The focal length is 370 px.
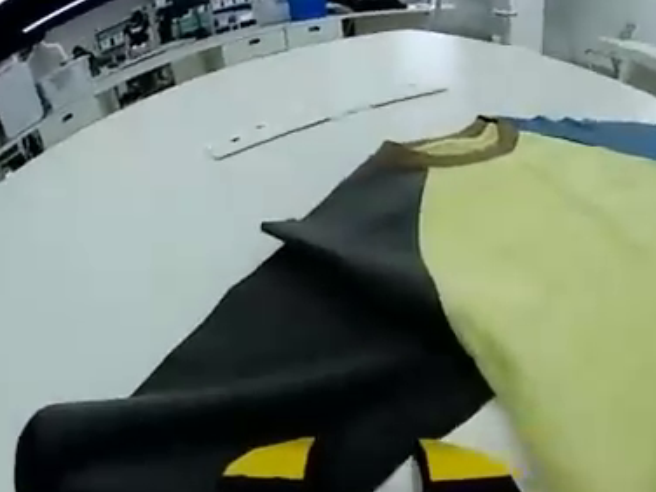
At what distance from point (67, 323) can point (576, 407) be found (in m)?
0.281

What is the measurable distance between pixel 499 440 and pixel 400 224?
130 mm

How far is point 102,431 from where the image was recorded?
115 millimetres

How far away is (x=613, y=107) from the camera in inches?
14.74

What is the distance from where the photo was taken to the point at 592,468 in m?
0.086

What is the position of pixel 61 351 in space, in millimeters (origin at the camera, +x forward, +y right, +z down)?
(176, -165, 57)

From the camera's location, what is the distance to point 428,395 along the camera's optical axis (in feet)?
0.410

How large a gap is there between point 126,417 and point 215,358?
0.048m

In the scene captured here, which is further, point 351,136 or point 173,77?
point 173,77

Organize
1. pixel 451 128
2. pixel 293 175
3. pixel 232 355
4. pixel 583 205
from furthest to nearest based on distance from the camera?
pixel 451 128 → pixel 293 175 → pixel 583 205 → pixel 232 355

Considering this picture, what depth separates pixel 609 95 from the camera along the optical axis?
0.426m

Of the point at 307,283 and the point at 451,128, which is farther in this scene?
the point at 451,128

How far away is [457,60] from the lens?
0.583 meters

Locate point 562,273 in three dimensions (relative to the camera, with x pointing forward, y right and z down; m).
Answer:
(0.158, 0.117, 0.011)

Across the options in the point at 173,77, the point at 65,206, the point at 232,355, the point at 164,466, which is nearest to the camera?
the point at 164,466

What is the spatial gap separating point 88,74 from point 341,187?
2.176 m

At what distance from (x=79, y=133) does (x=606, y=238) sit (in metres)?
0.934

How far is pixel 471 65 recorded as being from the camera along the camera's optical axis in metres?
0.544

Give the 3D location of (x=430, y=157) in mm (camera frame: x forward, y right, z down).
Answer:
(262, 74, -67)

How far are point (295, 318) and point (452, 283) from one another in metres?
0.074

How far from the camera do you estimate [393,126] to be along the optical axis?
13.30 inches

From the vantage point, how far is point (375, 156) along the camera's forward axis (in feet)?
0.911

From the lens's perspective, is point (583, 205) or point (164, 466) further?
point (583, 205)
